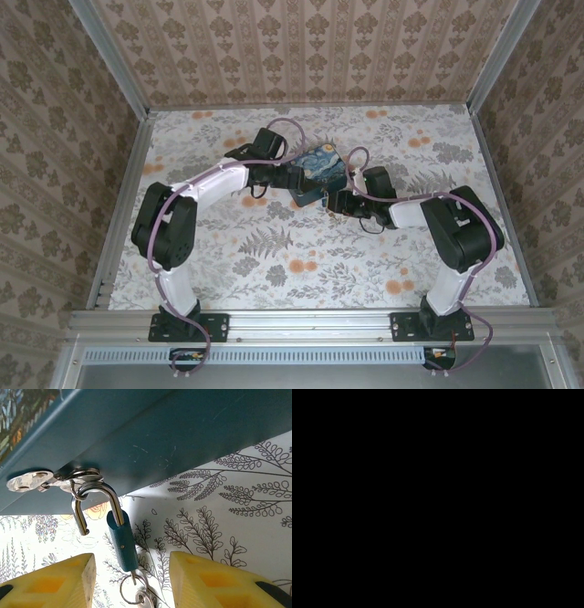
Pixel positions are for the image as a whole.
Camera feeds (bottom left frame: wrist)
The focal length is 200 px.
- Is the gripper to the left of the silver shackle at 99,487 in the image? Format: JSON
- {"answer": false}
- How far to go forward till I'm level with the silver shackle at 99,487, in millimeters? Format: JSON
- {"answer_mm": 5}
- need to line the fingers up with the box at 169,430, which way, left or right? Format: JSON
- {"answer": "right"}
